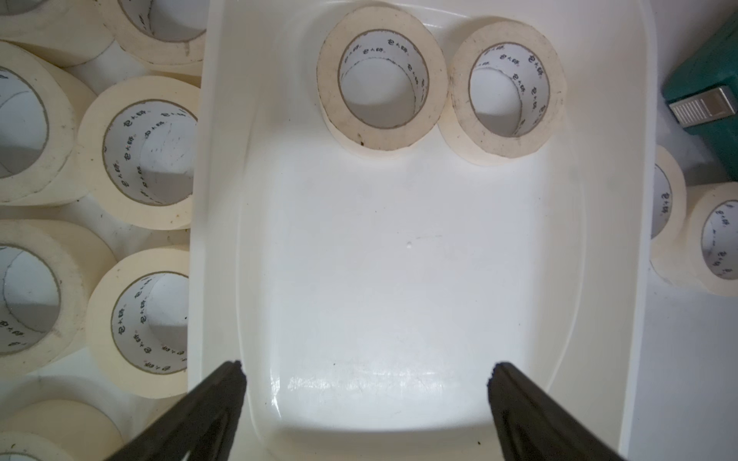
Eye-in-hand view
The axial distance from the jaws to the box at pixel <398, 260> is 16 centimetres.
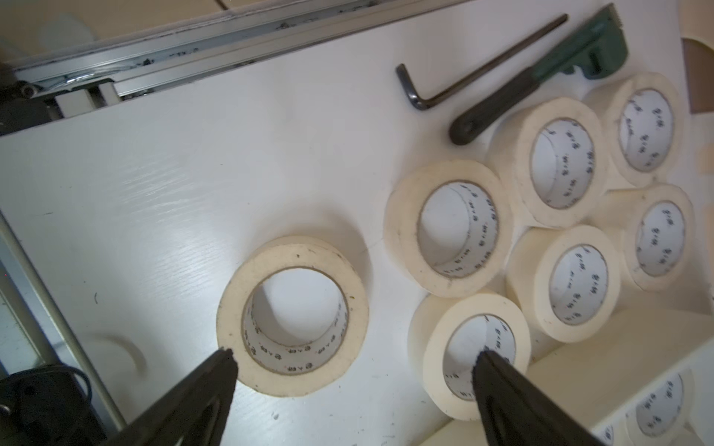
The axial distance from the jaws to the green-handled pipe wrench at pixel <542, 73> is 23 centimetres.
